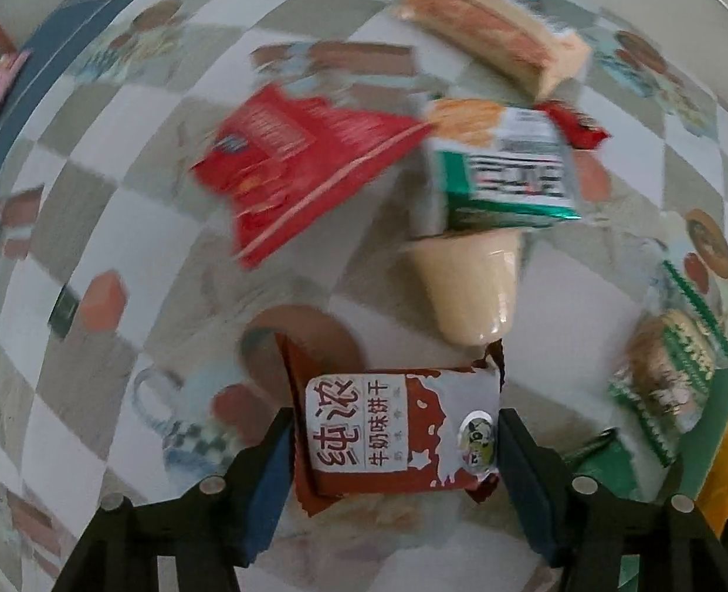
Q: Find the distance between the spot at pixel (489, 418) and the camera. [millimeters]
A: 98 millimeters
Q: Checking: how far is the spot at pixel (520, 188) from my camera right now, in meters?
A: 0.120 meters
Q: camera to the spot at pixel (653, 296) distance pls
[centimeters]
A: 13.6 centimeters
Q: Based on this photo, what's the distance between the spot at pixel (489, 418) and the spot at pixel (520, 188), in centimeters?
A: 8.2 centimeters
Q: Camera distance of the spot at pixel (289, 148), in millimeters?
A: 103 millimeters
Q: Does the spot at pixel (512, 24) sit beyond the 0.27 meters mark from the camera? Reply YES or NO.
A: NO
